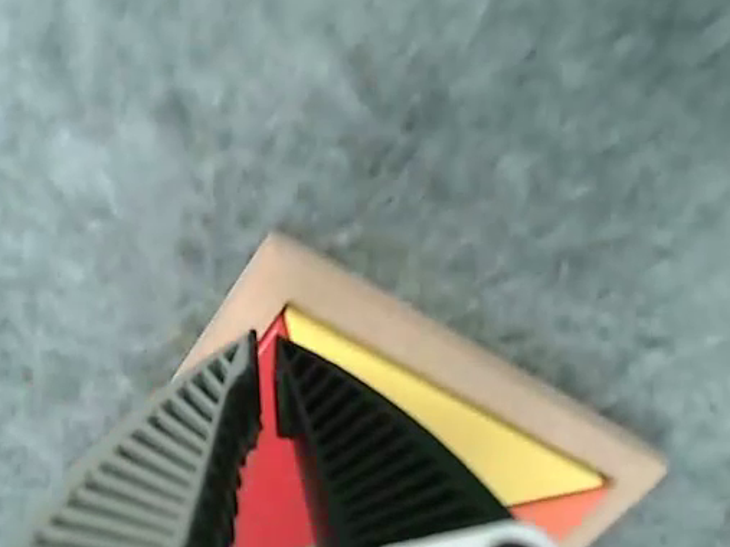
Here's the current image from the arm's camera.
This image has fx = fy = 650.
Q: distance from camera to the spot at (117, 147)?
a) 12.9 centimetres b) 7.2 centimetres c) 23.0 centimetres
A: a
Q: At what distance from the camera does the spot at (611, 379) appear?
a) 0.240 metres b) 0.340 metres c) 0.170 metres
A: c
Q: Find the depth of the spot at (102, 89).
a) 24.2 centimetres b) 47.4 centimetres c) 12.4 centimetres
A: c
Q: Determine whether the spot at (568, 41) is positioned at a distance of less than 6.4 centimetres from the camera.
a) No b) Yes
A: a
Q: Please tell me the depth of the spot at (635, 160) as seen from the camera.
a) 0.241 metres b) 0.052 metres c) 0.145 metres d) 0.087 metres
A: c
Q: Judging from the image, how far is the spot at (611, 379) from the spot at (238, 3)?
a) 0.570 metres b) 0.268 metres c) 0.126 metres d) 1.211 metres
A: c
